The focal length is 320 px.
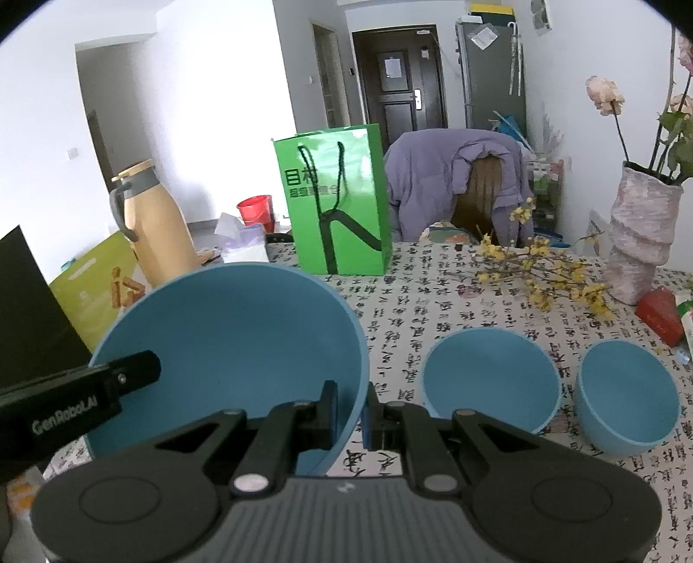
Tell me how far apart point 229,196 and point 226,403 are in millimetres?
3547

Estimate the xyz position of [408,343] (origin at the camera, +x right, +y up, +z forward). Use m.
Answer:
(0.091, -0.046, 0.480)

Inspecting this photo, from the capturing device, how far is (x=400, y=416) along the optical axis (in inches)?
3.72

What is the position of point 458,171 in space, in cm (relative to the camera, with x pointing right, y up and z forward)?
(41.6, 53.2, 108.3)

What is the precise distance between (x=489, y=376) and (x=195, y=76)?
363.1cm

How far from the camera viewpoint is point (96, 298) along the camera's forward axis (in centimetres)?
52.6

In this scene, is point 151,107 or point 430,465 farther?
point 151,107

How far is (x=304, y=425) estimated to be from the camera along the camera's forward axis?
0.301ft

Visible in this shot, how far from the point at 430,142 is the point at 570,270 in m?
0.812

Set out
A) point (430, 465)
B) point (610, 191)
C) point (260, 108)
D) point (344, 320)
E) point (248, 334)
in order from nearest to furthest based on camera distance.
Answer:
point (430, 465) → point (344, 320) → point (248, 334) → point (610, 191) → point (260, 108)

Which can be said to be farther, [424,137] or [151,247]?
[424,137]

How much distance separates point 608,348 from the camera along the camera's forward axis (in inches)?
12.24

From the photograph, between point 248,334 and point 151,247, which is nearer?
point 248,334

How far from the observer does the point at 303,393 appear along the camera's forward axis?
199mm

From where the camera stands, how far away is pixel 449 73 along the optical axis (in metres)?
3.567

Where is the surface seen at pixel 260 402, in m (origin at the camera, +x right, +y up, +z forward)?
(-0.058, -0.059, 0.202)

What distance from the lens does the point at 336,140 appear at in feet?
1.633

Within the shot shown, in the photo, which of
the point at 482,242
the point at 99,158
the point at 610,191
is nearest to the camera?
the point at 482,242

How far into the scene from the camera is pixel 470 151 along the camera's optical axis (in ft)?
3.388

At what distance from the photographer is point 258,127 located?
2.645m

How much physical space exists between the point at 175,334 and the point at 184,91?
144.55 inches

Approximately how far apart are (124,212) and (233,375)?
640 mm

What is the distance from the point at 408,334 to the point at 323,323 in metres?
0.337
